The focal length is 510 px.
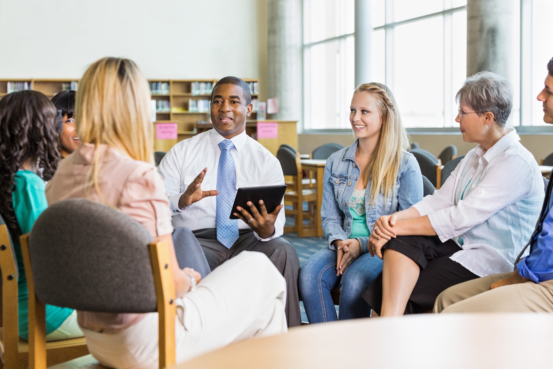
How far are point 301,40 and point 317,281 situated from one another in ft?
31.7

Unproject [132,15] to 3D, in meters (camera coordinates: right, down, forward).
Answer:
(-2.90, -3.39, 10.20)

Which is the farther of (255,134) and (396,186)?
(255,134)

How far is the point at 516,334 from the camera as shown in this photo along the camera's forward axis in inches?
29.8

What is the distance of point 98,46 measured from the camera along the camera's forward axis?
10023mm

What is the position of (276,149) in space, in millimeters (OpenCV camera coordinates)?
(-5, -541, 7828)

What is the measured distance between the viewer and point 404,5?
872cm

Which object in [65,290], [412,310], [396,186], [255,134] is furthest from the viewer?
[255,134]

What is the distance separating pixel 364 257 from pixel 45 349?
129cm

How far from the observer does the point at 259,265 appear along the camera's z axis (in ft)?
4.22

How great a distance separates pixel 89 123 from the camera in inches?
47.4

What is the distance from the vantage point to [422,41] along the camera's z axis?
27.8 ft

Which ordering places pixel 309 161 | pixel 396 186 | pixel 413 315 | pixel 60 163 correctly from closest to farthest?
pixel 413 315, pixel 60 163, pixel 396 186, pixel 309 161

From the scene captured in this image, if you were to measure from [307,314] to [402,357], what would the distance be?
1.47 metres

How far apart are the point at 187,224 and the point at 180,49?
8767mm

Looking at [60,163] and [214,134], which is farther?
[214,134]

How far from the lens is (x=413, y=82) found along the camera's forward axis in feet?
28.3

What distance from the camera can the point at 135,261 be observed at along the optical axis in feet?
3.43

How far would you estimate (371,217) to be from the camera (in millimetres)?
2246

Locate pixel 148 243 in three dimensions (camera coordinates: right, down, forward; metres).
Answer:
(-0.26, 0.12, 1.04)

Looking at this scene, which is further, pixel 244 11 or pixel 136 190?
pixel 244 11

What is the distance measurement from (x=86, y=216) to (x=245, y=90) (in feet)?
5.81

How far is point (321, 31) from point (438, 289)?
9449mm
